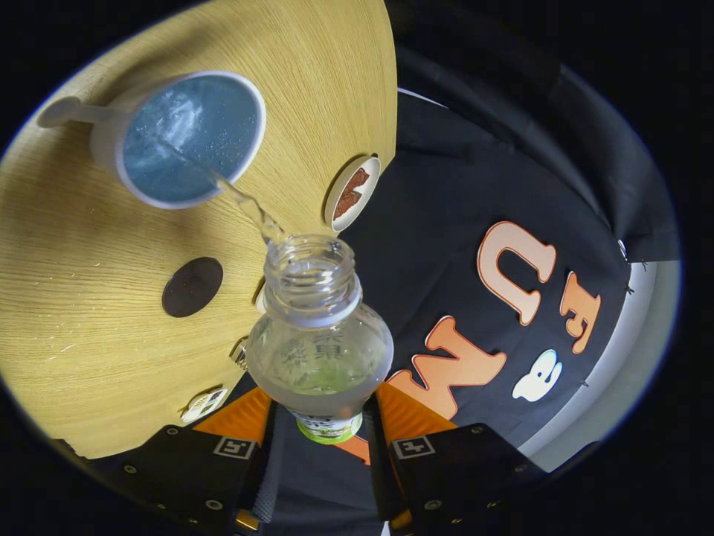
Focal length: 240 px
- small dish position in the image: (353,192)
